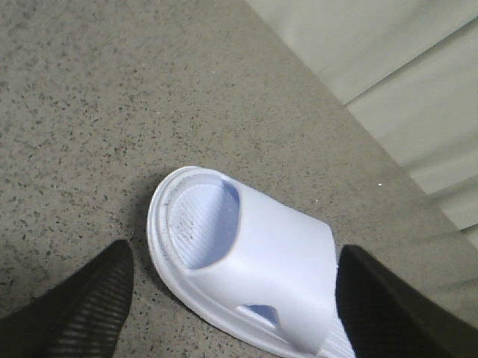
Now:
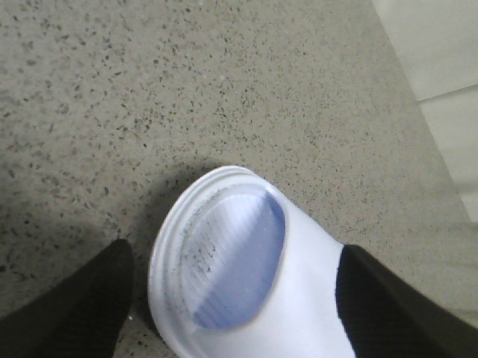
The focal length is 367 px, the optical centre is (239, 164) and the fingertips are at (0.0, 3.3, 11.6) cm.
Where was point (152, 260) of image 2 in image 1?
[148, 230]
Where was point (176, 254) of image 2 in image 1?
[163, 220]
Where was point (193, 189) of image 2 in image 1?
[165, 181]
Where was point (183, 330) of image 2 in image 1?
[180, 273]
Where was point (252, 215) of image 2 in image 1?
[217, 200]
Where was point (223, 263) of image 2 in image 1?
[201, 233]
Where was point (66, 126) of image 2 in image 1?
[69, 158]
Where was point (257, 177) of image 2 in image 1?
[212, 170]
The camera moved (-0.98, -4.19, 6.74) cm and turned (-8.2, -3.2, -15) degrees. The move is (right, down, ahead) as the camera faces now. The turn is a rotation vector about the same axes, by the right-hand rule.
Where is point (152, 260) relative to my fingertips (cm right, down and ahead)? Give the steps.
In image 1: (148, 230)
Lens distortion: small
With the camera's turn undone = (148, 230) rotated by (8.2, 3.2, 15) degrees = (163, 154)
Disparity in y = 154 - 260 = -106 px
Pixels from centre = 154 - 164 = -10 px
Depth = (focal length · move down - pixels from centre · move ahead) / disparity = (367 · (-4.19) - (-10) · 6.74) / (-106) = (-1537.73 - (-67.4)) / (-106) = -1470.33 / (-106) = 13.9 cm
Right of the camera = (x - centre x) · depth / focal length = (152 - 239) · 13.9 / 367 = -3.3 cm
Down from the camera = (y - centre y) · depth / focal length = (260 - 164) · 13.9 / 367 = 3.6 cm
Offset = (right, down, depth) - fingertips = (-3.3, 3.6, 13.9) - (0.0, 3.3, 11.6) = (-3.3, 0.3, 2.3) cm
Is that point where the fingertips would close? no
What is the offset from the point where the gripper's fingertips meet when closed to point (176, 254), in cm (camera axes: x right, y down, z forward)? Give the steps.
In image 1: (163, 220)
Lens distortion: small
With the camera's turn undone = (163, 220) rotated by (8.2, 3.2, 15) degrees = (180, 149)
Disparity in y = 149 - 254 = -105 px
Pixels from centre = 149 - 164 = -15 px
Depth = (focal length · move down - pixels from centre · move ahead) / disparity = (367 · (-4.19) - (-15) · 6.74) / (-105) = (-1537.73 - (-101.1)) / (-105) = -1436.63 / (-105) = 13.7 cm
Right of the camera = (x - centre x) · depth / focal length = (176 - 239) · 13.7 / 367 = -2.4 cm
Down from the camera = (y - centre y) · depth / focal length = (254 - 164) · 13.7 / 367 = 3.4 cm
Offset = (right, down, depth) - fingertips = (-2.4, 3.4, 13.7) - (0.0, 3.3, 11.6) = (-2.4, 0.1, 2.1) cm
Is that point where the fingertips would close? no
